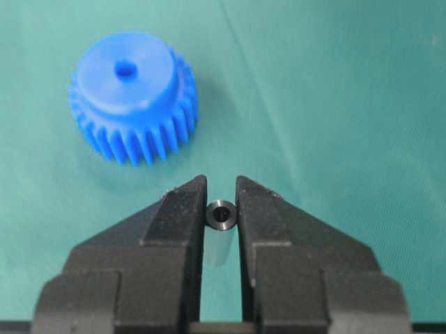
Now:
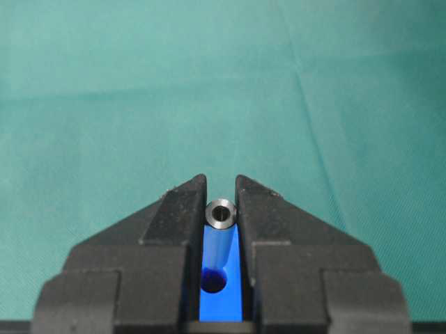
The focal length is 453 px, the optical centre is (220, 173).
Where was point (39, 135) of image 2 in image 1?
out of view
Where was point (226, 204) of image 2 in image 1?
moved
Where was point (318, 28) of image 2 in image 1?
out of view
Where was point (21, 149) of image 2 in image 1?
out of view
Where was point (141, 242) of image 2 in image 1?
on the gripper
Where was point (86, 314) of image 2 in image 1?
on the gripper
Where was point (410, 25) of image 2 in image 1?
out of view
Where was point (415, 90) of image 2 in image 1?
out of view
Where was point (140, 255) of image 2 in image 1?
on the gripper
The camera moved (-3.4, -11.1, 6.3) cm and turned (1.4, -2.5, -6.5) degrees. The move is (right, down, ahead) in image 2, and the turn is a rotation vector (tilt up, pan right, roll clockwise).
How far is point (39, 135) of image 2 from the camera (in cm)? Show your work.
Match in image 1: out of view, so can't triangulate
Depth by eye ~ 31.2 cm
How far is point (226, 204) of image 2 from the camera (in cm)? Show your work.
Match in image 1: it moved, so can't triangulate
Depth by eye ~ 14.3 cm
